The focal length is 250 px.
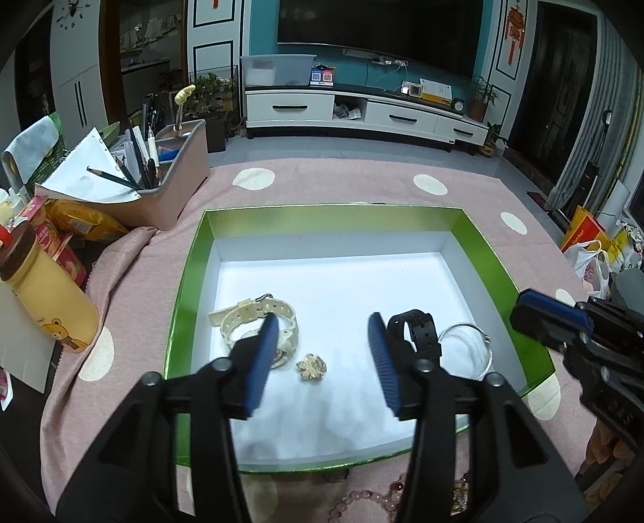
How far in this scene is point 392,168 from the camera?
0.441m

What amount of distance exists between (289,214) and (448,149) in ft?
6.957

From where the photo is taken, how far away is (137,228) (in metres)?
0.258

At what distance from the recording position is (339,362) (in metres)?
0.195

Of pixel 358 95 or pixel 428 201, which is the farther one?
pixel 358 95

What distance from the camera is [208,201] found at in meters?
0.335

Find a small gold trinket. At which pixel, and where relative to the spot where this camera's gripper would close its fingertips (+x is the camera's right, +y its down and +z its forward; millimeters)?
(311,366), offset (-8, 53, 51)

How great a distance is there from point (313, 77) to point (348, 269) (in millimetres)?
1667

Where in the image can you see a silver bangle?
(467, 350)

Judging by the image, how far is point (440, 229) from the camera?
0.265 m

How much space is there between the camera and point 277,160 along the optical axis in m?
0.420

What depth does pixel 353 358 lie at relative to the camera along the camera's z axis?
0.653ft

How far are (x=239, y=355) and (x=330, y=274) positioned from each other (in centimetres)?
18.1

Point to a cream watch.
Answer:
[257, 322]

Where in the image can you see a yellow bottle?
(44, 297)

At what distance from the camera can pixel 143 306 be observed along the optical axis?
0.209 m

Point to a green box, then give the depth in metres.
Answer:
(189,265), 0.166 metres

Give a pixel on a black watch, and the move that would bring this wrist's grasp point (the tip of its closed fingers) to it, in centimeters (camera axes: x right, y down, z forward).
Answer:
(416,332), offset (6.5, 1.8, 2.4)

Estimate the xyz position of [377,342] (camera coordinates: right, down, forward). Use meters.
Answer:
(0.023, 0.037, 0.099)

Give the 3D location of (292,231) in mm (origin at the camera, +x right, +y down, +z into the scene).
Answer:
(-29, -23, 239)

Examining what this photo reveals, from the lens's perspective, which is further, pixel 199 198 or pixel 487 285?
pixel 199 198

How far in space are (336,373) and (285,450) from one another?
78 millimetres

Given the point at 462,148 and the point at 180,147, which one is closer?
the point at 180,147
